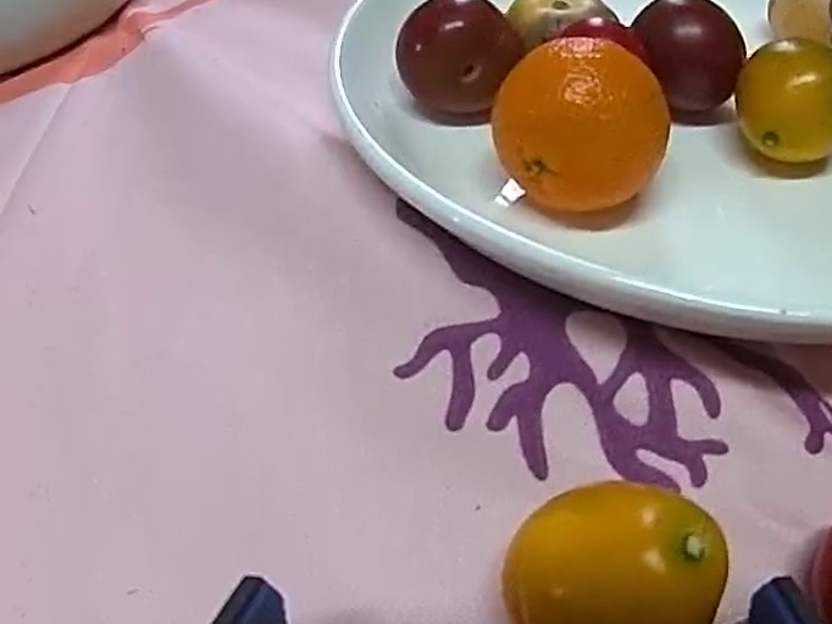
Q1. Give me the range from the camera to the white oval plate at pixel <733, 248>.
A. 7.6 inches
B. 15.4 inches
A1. A

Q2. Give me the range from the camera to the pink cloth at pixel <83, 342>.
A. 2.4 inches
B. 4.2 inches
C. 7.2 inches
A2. C

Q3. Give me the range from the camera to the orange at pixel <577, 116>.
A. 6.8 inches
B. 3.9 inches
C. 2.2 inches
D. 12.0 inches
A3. A

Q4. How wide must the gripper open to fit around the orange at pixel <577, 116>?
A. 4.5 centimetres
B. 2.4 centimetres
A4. A

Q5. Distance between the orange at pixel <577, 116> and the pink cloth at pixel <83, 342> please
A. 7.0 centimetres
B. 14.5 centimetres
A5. B

